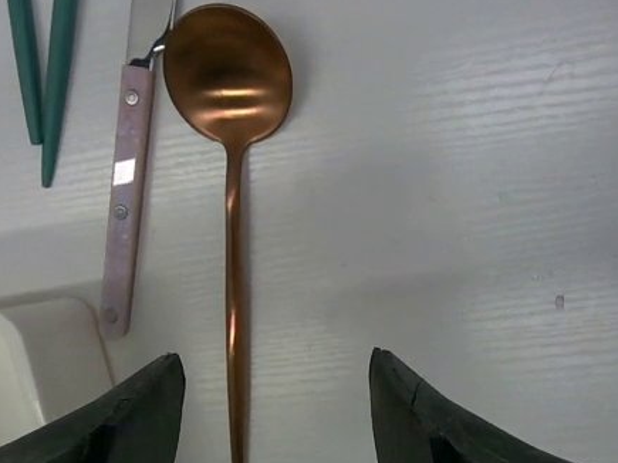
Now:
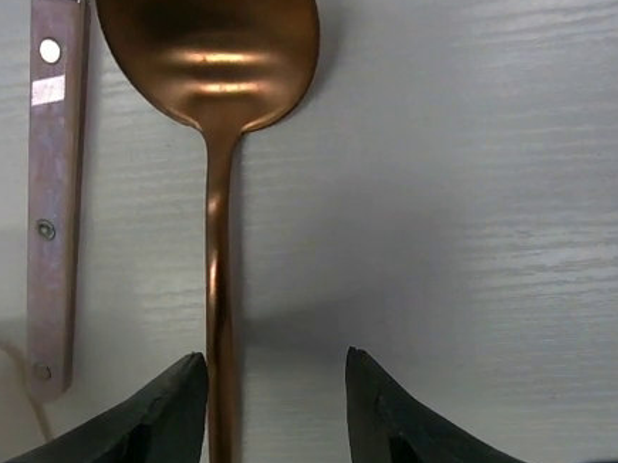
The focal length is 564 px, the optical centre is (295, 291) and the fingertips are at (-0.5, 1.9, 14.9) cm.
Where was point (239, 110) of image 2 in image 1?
[247, 127]
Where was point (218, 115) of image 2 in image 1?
[233, 132]
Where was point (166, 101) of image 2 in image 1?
[201, 125]
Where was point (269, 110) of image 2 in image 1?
[265, 127]
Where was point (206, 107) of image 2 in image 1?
[226, 126]
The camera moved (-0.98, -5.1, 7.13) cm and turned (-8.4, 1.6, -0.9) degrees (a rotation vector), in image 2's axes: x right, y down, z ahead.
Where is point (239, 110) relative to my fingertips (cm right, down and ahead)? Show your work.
In image 1: (247, 127)
Lens distortion: small
With the camera's turn undone = (247, 127) rotated by (8.4, -1.6, 0.9) degrees = (231, 31)
Parallax in y = 31 - 110 = -79 px
Pixels from centre = 31 - 291 = -260 px
Depth = (focal length * move down - pixels from centre * move ahead) / parallax = (564 * (-5.1) - (-260) * 7.13) / (-79) = (-2876.4 - (-1853.8)) / (-79) = -1022.6 / (-79) = 12.9 cm
Right of the camera = (x - centre x) * depth / focal length = (239 - 295) * 12.9 / 564 = -1.3 cm
Down from the camera = (y - centre y) * depth / focal length = (110 - 291) * 12.9 / 564 = -4.1 cm
From the fingertips = (right, down, depth) - fingertips = (-1.3, -4.1, 12.9) - (-0.5, 1.9, 14.9) = (-0.8, -6.0, -2.0) cm
Would closing now pinch that exact spot? no
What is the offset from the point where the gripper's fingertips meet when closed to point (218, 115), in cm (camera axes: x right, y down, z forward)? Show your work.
In image 1: (233, 132)
Lens distortion: small
With the camera's turn undone = (233, 132) rotated by (8.4, -1.6, 0.9) degrees = (216, 36)
Parallax in y = 36 - 115 = -79 px
Pixels from centre = 36 - 291 = -255 px
Depth = (focal length * move down - pixels from centre * move ahead) / parallax = (564 * (-5.1) - (-255) * 7.13) / (-79) = (-2876.4 - (-1818.15)) / (-79) = -1058.25 / (-79) = 13.4 cm
Right of the camera = (x - centre x) * depth / focal length = (218 - 295) * 13.4 / 564 = -1.8 cm
Down from the camera = (y - centre y) * depth / focal length = (115 - 291) * 13.4 / 564 = -4.2 cm
From the fingertips = (right, down, depth) - fingertips = (-1.8, -4.2, 13.4) - (-0.5, 1.9, 14.9) = (-1.3, -6.1, -1.5) cm
Would closing now pinch that exact spot? no
